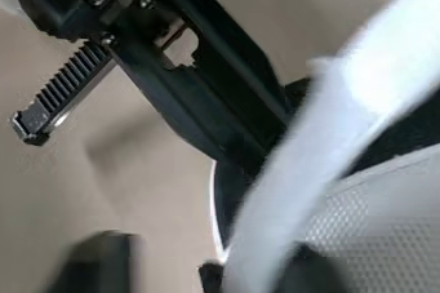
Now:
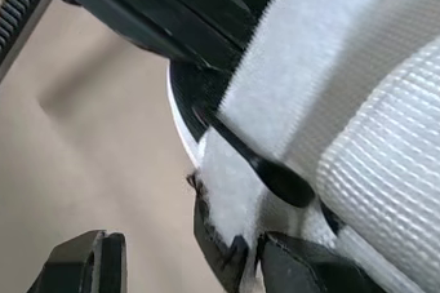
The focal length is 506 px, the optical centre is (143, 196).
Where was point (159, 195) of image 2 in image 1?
[181, 274]
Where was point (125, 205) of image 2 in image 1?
[148, 275]
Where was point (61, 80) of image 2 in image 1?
[109, 131]
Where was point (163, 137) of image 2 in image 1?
[195, 216]
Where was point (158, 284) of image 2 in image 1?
out of view
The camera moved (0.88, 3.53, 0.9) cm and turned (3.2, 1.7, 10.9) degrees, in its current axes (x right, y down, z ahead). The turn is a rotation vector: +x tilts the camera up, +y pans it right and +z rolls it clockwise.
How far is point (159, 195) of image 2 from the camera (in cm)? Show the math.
In image 1: (181, 274)
Lens distortion: small
Corrected for the turn = (181, 274) rotated by (-3.2, -1.7, -10.9) degrees = (183, 296)
Shift in y = 296 − 195 = 101 px
Pixels from centre = 296 − 196 = 100 px
Depth = (focal length × move down − pixels from centre × move ahead) / shift = (506 × 3.53 − 100 × 0.9) / 101 = (1786.18 − 90) / 101 = 1696.18 / 101 = 16.8 cm
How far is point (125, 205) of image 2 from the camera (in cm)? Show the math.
In image 1: (148, 275)
Lens distortion: small
Corrected for the turn = (148, 275) rotated by (-3.2, -1.7, -10.9) degrees = (151, 303)
Shift in y = 303 − 205 = 98 px
Pixels from centre = 303 − 196 = 107 px
Depth = (focal length × move down − pixels from centre × move ahead) / shift = (506 × 3.53 − 107 × 0.9) / 98 = (1786.18 − 96.3) / 98 = 1689.88 / 98 = 17.2 cm
